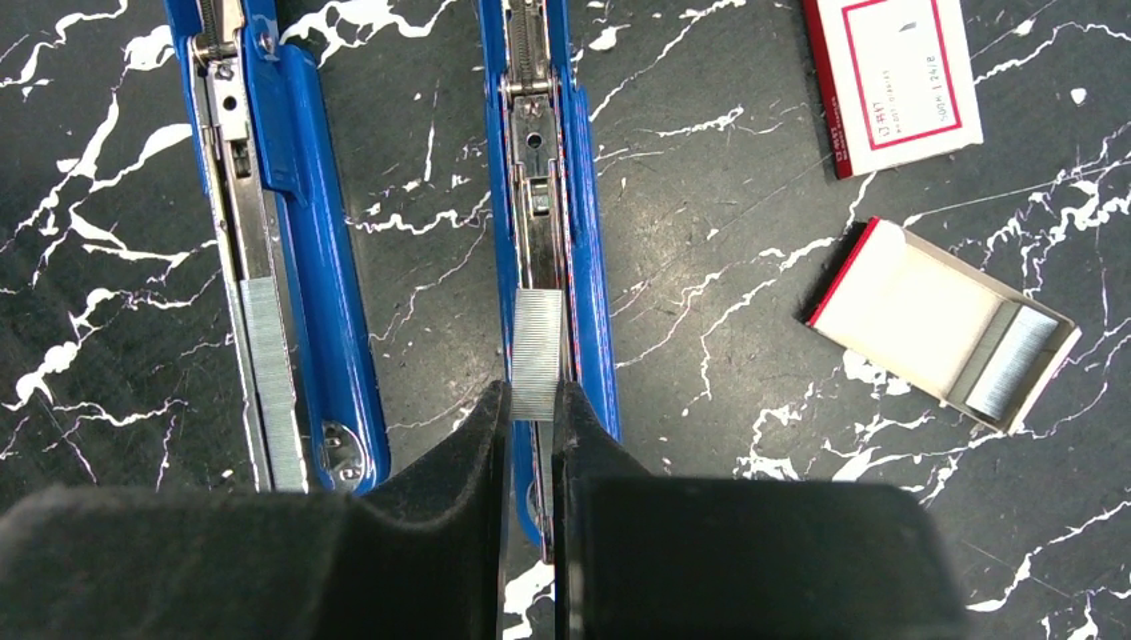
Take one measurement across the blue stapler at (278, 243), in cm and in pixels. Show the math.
Real size ≈ 3.7 cm
Endpoints: (220, 254), (346, 231)
Apparent size = √((346 − 220)² + (254 − 231)²) = 128 px
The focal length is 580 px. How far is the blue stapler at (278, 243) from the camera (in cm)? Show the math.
Depth = focal length × real size / apparent size = 580 × 3.7 / 128 = 16.8 cm
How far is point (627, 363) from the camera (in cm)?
19.1
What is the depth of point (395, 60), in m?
0.184
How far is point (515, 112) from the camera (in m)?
0.158
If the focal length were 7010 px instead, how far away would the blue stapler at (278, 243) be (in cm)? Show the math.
Depth = focal length × real size / apparent size = 7010 × 3.7 / 128 = 202.6 cm
